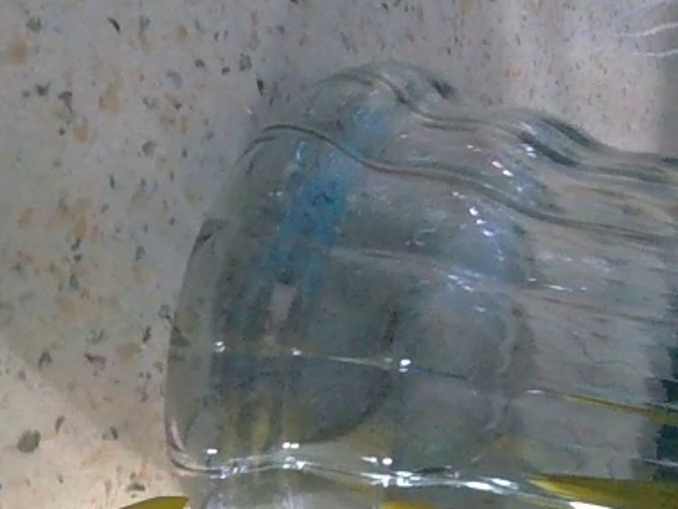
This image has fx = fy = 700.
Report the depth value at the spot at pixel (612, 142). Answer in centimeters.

Roughly 32.9 cm from the viewpoint.

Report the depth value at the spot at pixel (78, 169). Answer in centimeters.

Roughly 9.9 cm from the viewpoint.

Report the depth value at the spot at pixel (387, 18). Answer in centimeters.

Roughly 16.3 cm from the viewpoint.

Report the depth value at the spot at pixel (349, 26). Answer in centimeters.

Roughly 15.1 cm from the viewpoint.

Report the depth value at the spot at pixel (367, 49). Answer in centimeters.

Roughly 15.7 cm from the viewpoint.

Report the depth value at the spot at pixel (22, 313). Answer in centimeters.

Roughly 9.4 cm from the viewpoint.

